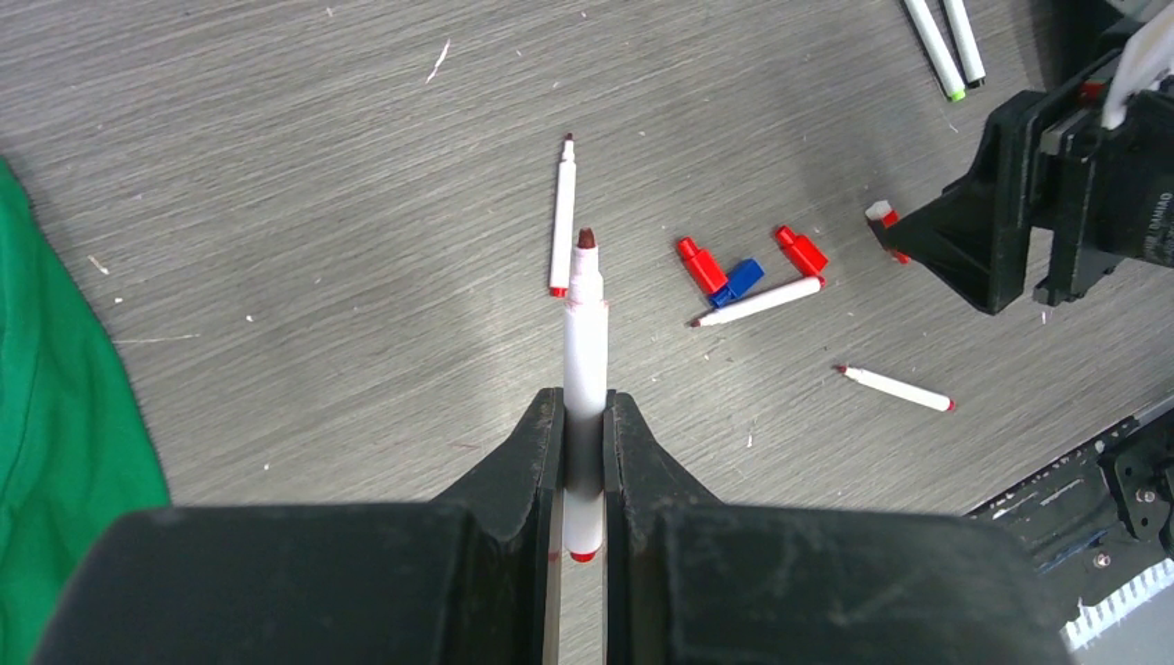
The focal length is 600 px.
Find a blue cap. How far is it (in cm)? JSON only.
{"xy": [748, 273], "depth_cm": 33.6}
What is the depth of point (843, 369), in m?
0.36
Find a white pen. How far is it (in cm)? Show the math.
Pixel: (564, 197)
Endpoints: (558, 297), (569, 134)
Span in pixels = √((569 - 558)² + (297 - 134)²) = 163 px
Physical span ≈ 8.7 cm
Depth = focal length × physical span / span in pixels = 600 × 8.7 / 163 = 32.0 cm
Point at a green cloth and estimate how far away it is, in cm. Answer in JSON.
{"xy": [79, 464], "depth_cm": 25.7}
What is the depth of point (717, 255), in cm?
34.4
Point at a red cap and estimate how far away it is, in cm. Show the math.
Pixel: (706, 273)
Endpoints: (683, 238), (717, 288)
Span in pixels = √((717 - 683)² + (288 - 238)²) = 60 px
Physical span ≈ 3.4 cm
Depth = focal length × physical span / span in pixels = 600 × 3.4 / 60 = 34.0 cm
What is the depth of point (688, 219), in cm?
34.0
